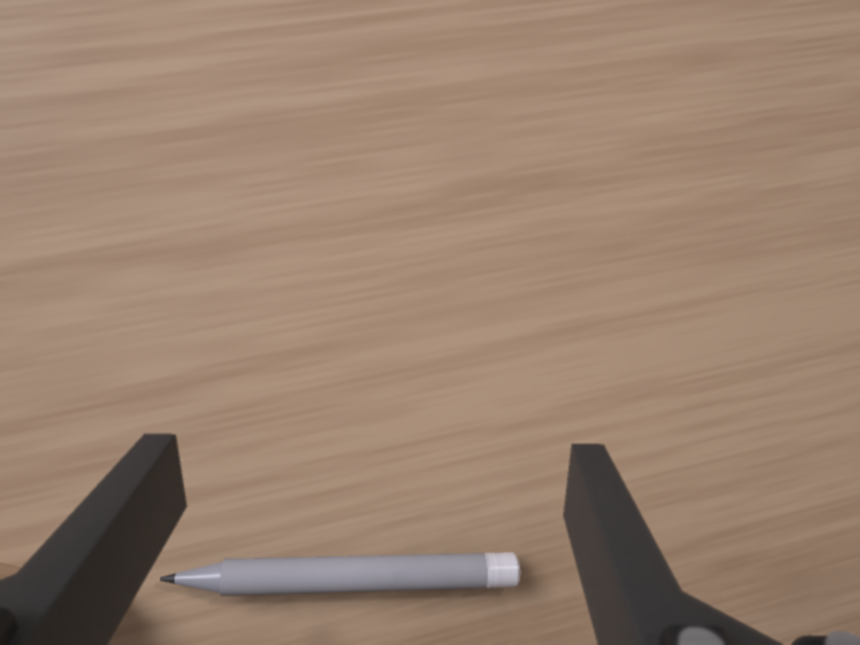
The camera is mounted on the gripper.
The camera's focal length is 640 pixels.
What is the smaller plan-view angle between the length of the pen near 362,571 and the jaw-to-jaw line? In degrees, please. 1°
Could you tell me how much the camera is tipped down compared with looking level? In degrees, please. 81°
